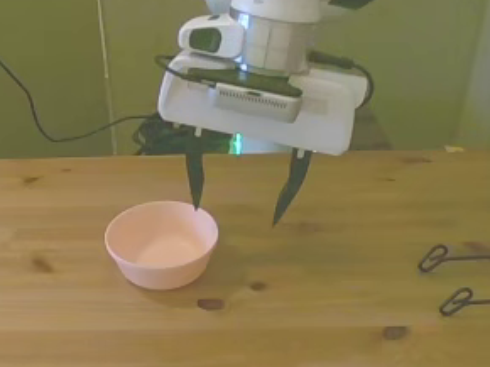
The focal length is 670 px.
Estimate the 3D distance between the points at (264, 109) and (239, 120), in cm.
2.8
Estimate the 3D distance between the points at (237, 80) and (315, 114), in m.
0.083
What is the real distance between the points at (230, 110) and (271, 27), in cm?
9.9
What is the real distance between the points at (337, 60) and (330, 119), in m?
0.057
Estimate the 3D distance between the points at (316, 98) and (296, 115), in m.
0.025
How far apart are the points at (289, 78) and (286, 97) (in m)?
0.020
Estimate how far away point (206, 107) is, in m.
0.677
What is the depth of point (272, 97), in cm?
66.0
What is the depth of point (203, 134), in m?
0.697
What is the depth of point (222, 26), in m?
0.627
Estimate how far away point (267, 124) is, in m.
0.670
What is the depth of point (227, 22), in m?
0.633
